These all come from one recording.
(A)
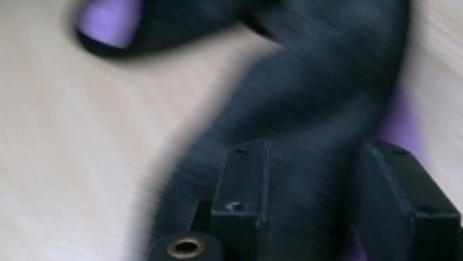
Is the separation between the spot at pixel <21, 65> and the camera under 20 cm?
no
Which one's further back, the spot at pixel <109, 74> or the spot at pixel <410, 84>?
the spot at pixel <109, 74>
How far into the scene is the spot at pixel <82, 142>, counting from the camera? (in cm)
23.5 cm
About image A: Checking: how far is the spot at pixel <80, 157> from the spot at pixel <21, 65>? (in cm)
9.2 cm
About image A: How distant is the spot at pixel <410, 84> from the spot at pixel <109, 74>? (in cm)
16.6 cm
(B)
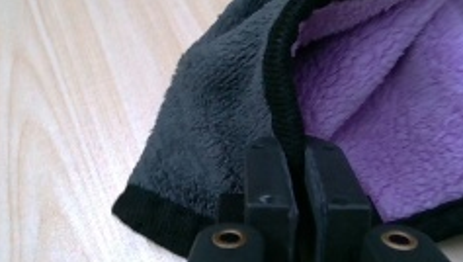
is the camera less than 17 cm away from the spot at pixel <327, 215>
yes
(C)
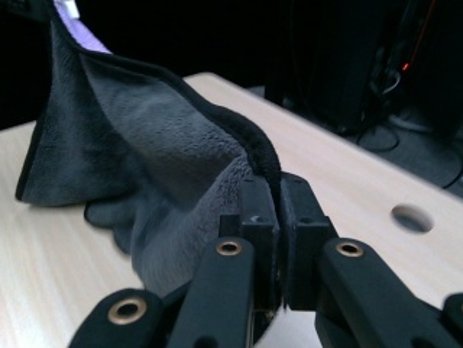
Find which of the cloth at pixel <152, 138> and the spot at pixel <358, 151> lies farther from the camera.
the spot at pixel <358, 151>
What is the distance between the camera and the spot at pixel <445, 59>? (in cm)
155.5 cm
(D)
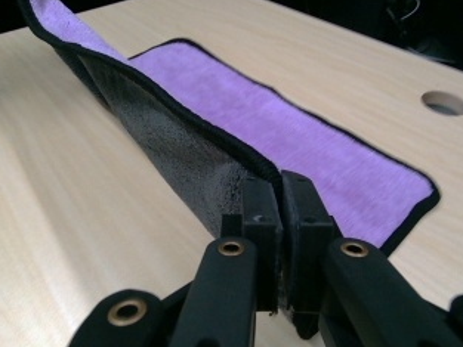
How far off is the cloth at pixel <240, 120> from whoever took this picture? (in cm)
33.9 cm
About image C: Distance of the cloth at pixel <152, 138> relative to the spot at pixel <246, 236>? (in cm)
14.8 cm
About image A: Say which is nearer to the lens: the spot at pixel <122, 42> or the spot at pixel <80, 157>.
the spot at pixel <80, 157>
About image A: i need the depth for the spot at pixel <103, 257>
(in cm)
19.1 cm
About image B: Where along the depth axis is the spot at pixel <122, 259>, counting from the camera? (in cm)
13.0 cm
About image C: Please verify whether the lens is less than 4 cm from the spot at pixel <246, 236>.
no
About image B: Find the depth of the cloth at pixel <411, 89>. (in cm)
12.4 cm
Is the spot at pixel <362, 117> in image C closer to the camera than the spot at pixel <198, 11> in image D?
no
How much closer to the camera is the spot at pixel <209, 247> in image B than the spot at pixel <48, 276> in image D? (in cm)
16.0 cm
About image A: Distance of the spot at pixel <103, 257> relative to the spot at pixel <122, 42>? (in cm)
14.2 cm
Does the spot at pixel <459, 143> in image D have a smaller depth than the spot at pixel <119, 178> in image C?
yes
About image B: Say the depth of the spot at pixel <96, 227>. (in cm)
13.8 cm
